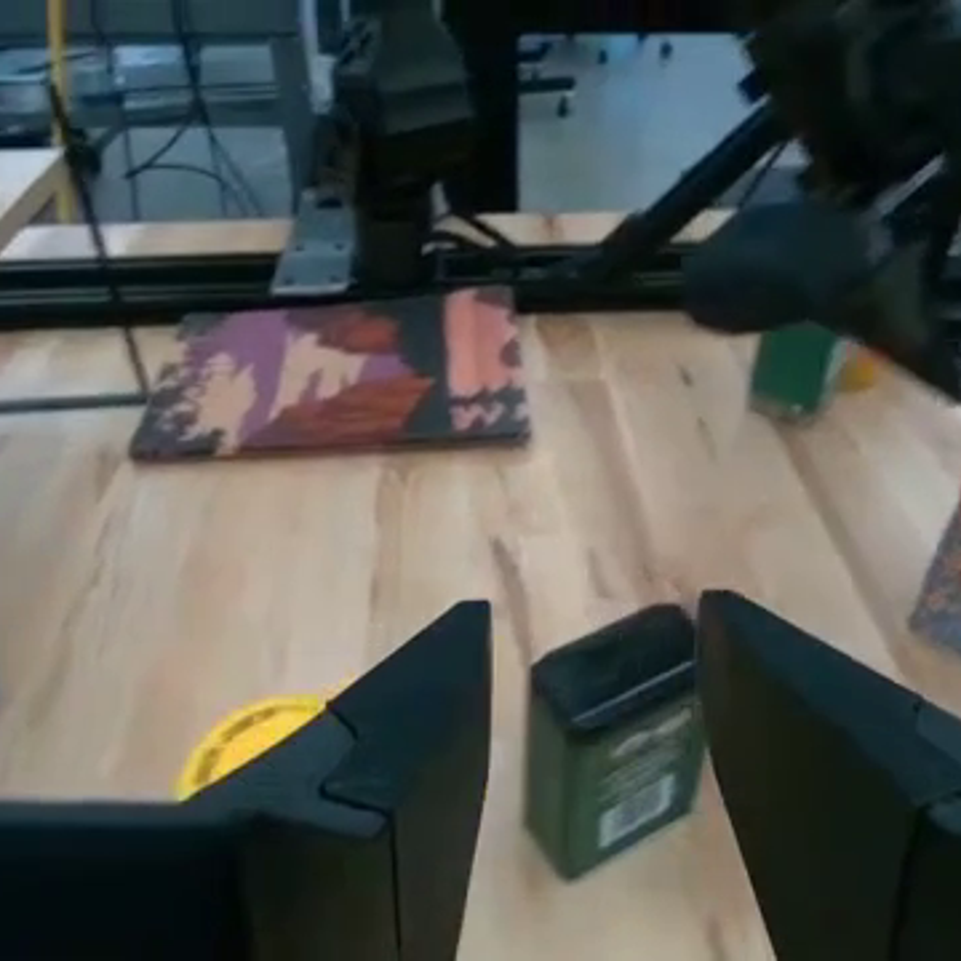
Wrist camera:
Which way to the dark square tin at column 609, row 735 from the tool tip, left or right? Pretty sure it's right.
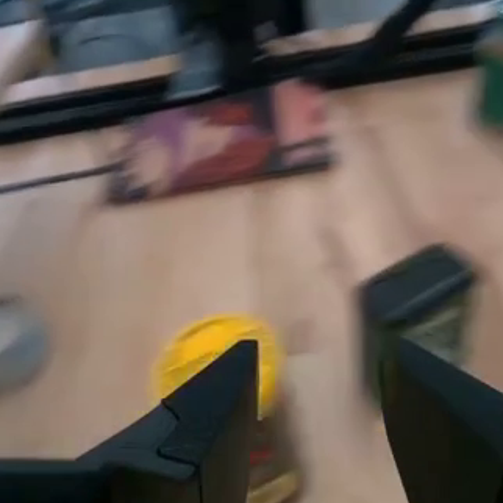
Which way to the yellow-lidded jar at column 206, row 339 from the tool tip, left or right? Pretty sure it's left.
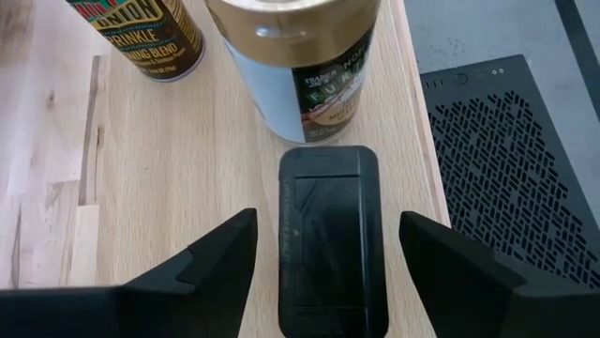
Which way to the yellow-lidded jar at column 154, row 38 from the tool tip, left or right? Pretty sure it's left.
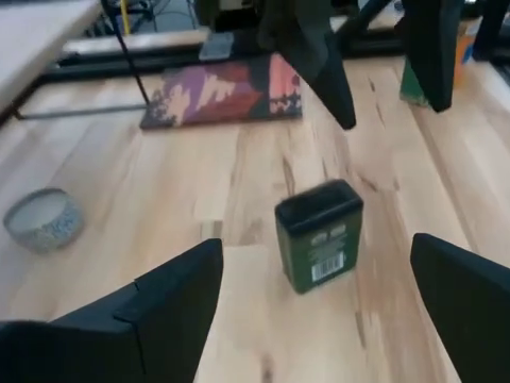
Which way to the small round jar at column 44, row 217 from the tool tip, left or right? Pretty sure it's left.
